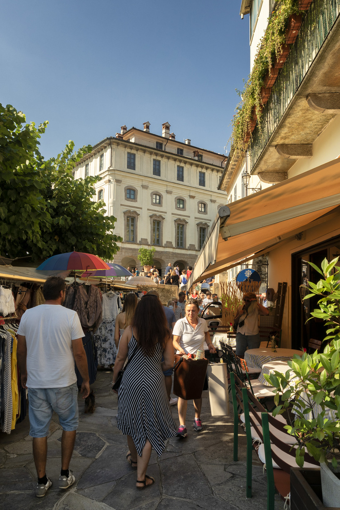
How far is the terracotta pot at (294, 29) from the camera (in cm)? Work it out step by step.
Edges: (295, 13), (287, 44)
Physical span: about 40.1 cm
Span in pixels = sqrt((295 - 287)^2 + (44 - 13)^2) = 32 px
Focal length: about 380 px
Depth = focal length * physical span / span in pixels = 380 * 40.1 / 32 = 476.2 cm
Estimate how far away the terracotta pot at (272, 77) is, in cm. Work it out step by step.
Edges: (275, 67), (266, 87)
Physical span: about 33.4 cm
Span in pixels = sqrt((275 - 266)^2 + (87 - 67)^2) = 22 px
Depth = focal length * physical span / span in pixels = 380 * 33.4 / 22 = 576.9 cm
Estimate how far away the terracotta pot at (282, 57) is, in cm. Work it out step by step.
Edges: (287, 44), (277, 68)
Physical span: about 35.5 cm
Span in pixels = sqrt((287 - 277)^2 + (68 - 44)^2) = 26 px
Depth = focal length * physical span / span in pixels = 380 * 35.5 / 26 = 518.8 cm
